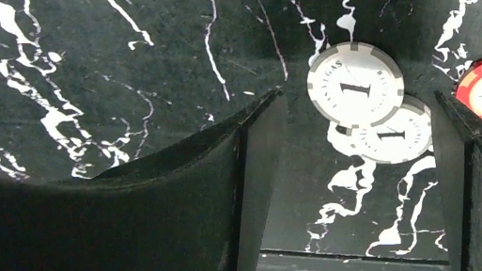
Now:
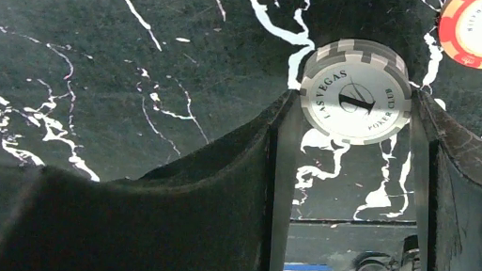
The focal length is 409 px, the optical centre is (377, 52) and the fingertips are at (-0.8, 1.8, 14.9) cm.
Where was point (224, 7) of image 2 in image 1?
[287, 69]
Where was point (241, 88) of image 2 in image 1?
[287, 134]
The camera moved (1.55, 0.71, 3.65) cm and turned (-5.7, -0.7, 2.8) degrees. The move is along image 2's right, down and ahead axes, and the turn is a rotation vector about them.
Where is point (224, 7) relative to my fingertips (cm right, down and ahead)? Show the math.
In image 1: (287, 69)
Lens distortion: small
Corrected for the turn = (287, 69) rotated by (5.7, 0.7, -2.8) degrees = (292, 33)
Shift in x = 292 - 224 = 68 px
Pixels from centre = 292 - 377 = -85 px
Depth = (focal length * move right - pixels from centre * move ahead) / shift = (409 * 1.55 - (-85) * 3.65) / 68 = (633.95 - (-310.25)) / 68 = 944.2 / 68 = 13.9 cm
Right of the camera = (x - centre x) * depth / focal length = (224 - 377) * 13.9 / 409 = -5.2 cm
Down from the camera = (y - centre y) * depth / focal length = (7 - 52) * 13.9 / 409 = -1.5 cm
Offset = (right, down, depth) - fingertips = (-5.2, -1.5, 13.9) - (-0.8, 1.8, 14.9) = (-4.4, -3.3, -1.0) cm
Between the fingers? no
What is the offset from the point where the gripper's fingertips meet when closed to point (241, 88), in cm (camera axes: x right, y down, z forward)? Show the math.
In image 1: (287, 134)
Lens distortion: small
Corrected for the turn = (287, 134) rotated by (5.7, 0.7, -2.8) degrees = (297, 96)
Shift in x = 297 - 241 = 56 px
Pixels from centre = 297 - 377 = -80 px
Depth = (focal length * move right - pixels from centre * move ahead) / shift = (409 * 1.55 - (-80) * 3.65) / 56 = (633.95 - (-292)) / 56 = 925.95 / 56 = 16.5 cm
Right of the camera = (x - centre x) * depth / focal length = (241 - 377) * 16.5 / 409 = -5.5 cm
Down from the camera = (y - centre y) * depth / focal length = (88 - 52) * 16.5 / 409 = 1.5 cm
Offset = (right, down, depth) - fingertips = (-5.5, 1.5, 16.5) - (-0.8, 1.8, 14.9) = (-4.7, -0.3, 1.6) cm
Between the fingers? maybe
